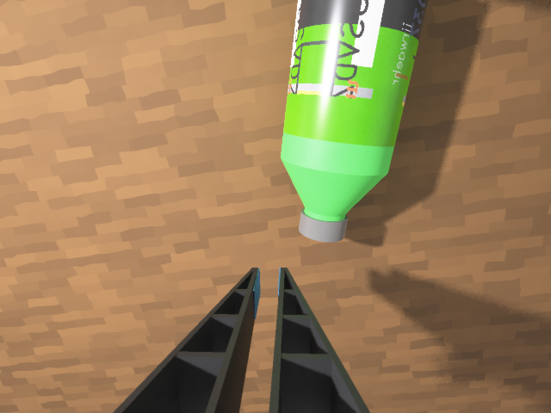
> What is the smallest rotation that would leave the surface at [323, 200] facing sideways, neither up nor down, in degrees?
55 deg
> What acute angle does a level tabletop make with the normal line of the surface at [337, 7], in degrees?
63 deg
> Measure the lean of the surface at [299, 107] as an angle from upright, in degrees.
38 deg
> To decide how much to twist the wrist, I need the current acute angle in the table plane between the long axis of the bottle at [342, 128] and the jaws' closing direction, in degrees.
83 deg
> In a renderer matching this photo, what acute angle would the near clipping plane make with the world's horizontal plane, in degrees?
19 deg
